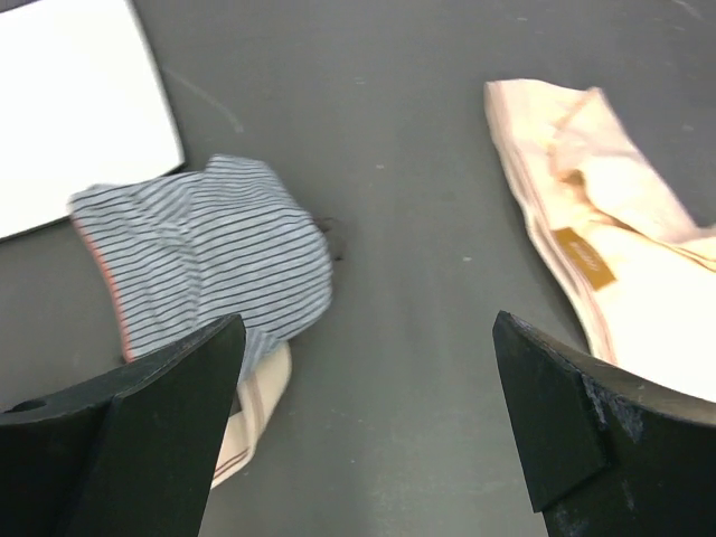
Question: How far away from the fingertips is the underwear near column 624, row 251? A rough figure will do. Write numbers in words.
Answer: Twenty-nine centimetres

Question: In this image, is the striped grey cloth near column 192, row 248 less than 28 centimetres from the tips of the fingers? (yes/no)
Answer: Yes

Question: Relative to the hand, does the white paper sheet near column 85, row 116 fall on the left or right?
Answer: Left

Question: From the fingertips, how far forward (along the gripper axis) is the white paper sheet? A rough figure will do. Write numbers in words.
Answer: Twenty-five centimetres

